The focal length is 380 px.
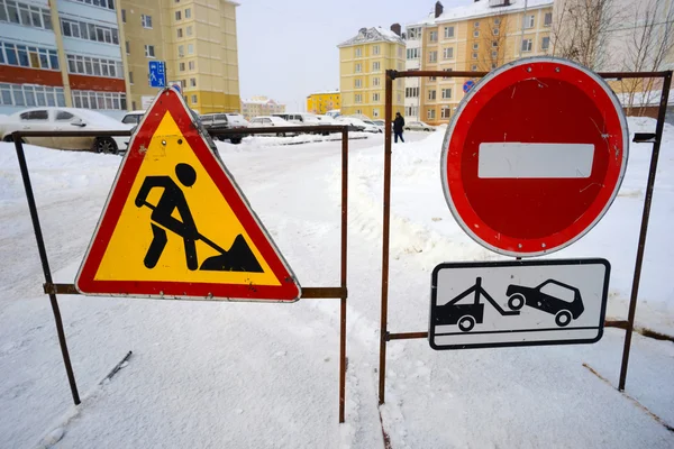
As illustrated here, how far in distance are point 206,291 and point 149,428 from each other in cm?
77

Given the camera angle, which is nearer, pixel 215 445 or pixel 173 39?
pixel 215 445

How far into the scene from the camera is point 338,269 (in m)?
3.95

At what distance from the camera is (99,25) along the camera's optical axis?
35.4 meters

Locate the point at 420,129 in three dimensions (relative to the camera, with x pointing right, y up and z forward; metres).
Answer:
(9.47, 10.74, 43.09)

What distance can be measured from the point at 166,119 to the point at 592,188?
1.89 m

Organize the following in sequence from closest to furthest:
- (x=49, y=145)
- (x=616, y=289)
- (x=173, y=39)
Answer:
(x=616, y=289) < (x=49, y=145) < (x=173, y=39)

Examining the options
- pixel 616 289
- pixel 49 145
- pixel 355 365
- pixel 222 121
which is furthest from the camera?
pixel 222 121

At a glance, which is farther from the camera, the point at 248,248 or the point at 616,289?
the point at 616,289

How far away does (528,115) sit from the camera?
160 cm

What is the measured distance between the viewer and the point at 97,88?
35500mm

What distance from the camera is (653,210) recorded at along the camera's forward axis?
4.65 m

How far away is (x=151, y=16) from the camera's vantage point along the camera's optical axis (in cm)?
4738

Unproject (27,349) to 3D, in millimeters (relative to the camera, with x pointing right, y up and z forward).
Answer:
(-2100, -850, 2586)

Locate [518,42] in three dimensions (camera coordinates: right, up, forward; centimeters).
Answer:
(2297, 2312, 4825)

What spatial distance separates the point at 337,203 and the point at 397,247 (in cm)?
244

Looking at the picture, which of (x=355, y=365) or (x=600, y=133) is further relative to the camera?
(x=355, y=365)

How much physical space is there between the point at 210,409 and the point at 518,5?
60.9m

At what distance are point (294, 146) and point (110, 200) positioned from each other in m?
19.2

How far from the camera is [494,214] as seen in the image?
1.68 meters

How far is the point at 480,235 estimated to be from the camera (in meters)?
1.69

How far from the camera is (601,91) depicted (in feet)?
5.26

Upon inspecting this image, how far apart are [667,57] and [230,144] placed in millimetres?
19488
